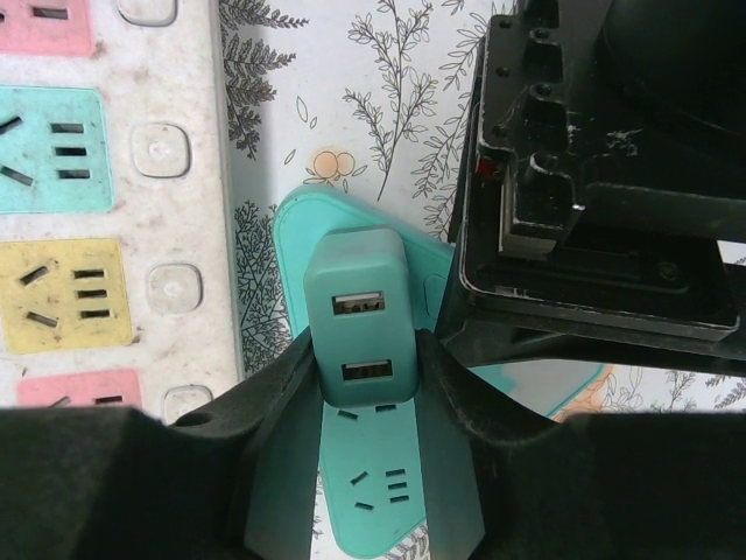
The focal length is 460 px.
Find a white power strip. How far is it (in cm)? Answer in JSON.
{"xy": [120, 315], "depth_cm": 14.2}
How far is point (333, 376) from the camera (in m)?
0.12
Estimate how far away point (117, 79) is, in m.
0.13
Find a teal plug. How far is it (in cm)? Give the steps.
Position in the image: (356, 282)
Edges: (309, 323), (411, 312)
Apparent span = sqrt((411 - 309)^2 + (323 - 312)^2) = 103 px
Real span: about 2.5 cm
Distance = focal length * real span / apparent span = 460 * 2.5 / 103 = 11.2 cm
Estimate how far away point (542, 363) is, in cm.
17.1
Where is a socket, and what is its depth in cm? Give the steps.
Position in the image: (63, 292)
Edges: (58, 241), (68, 348)
Apparent span = sqrt((68 - 58)^2 + (348 - 241)^2) = 107 px
Real span: about 3.3 cm
Distance = focal length * real span / apparent span = 460 * 3.3 / 107 = 14.2 cm
